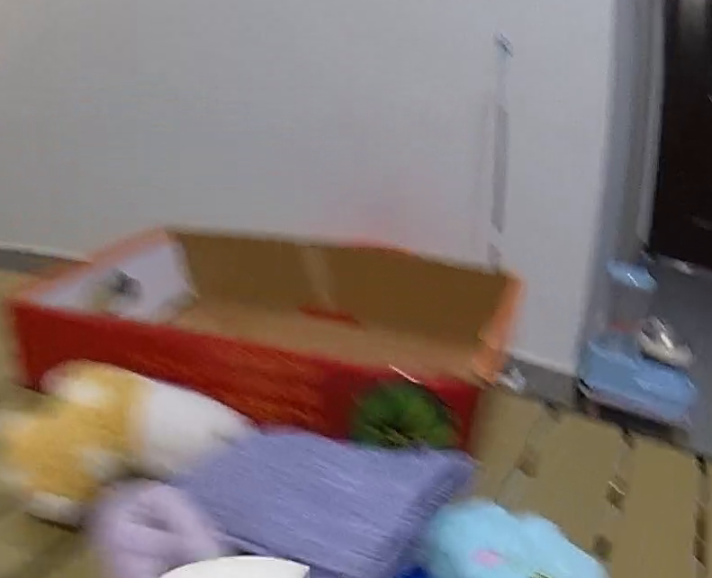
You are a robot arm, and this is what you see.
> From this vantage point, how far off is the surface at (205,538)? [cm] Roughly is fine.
22 centimetres.
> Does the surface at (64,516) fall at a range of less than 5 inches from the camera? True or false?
False.
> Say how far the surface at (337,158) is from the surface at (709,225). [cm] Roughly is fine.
250 centimetres.
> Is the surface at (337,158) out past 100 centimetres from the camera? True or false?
True.
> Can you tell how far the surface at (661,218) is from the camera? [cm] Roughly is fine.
342 centimetres.
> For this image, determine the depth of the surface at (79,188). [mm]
2202 millimetres.
